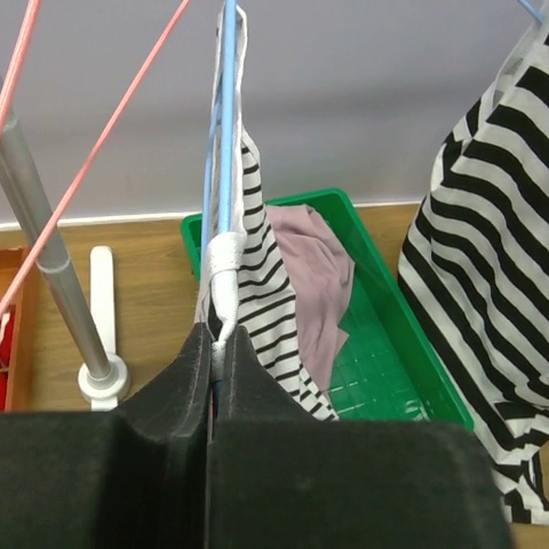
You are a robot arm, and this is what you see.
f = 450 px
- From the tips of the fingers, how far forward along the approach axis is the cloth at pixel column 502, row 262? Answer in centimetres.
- roughly 24.5 centimetres
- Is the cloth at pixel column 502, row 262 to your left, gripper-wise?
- no
